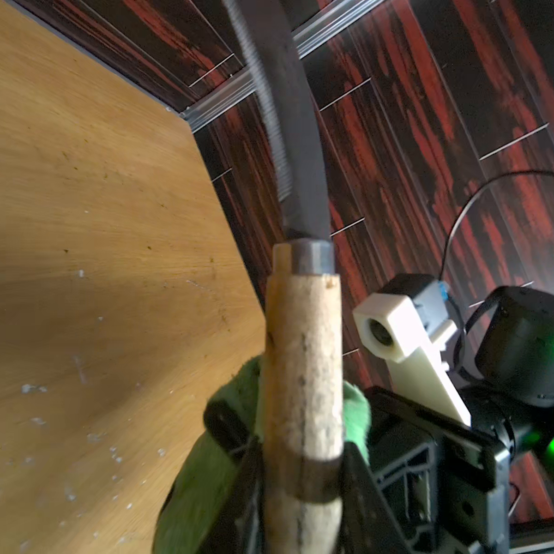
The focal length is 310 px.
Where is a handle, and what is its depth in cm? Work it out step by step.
Position in the image: (303, 445)
Edge pixels: (263, 399), (342, 398)
Size in pixels = √((342 − 263)² + (399 − 398)²) = 79 px
Physical size ≈ 2.0 cm
Depth = focal length × physical size / size in pixels = 310 × 2.0 / 79 = 7.8 cm
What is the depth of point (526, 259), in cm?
55.0
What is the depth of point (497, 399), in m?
0.22
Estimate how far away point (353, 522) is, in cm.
6.7
